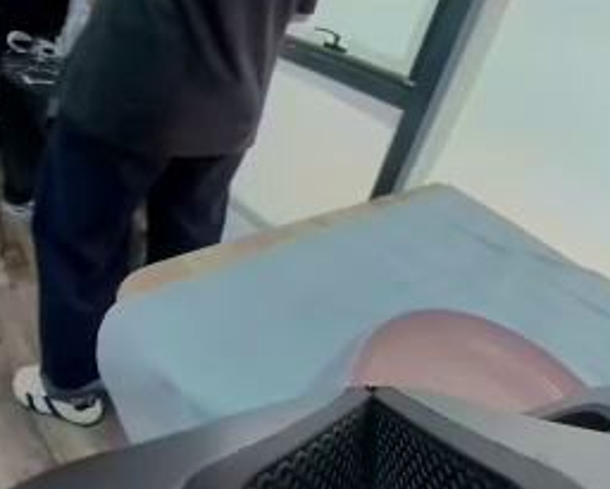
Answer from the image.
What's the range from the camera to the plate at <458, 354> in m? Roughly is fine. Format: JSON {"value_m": 0.30}
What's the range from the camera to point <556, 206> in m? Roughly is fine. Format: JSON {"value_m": 0.91}
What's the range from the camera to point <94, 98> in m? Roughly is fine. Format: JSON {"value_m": 0.49}
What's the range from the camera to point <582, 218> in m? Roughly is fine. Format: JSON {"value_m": 0.86}
